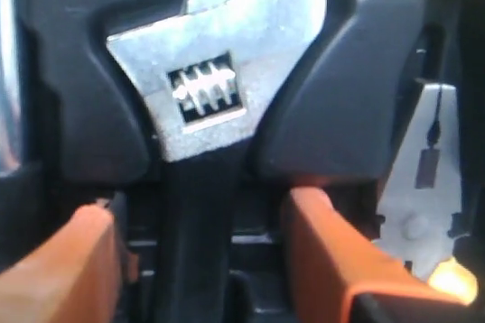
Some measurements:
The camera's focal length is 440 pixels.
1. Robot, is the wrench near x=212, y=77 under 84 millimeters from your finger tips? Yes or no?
yes
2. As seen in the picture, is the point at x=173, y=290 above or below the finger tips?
below
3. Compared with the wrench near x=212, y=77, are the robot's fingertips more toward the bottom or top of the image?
bottom
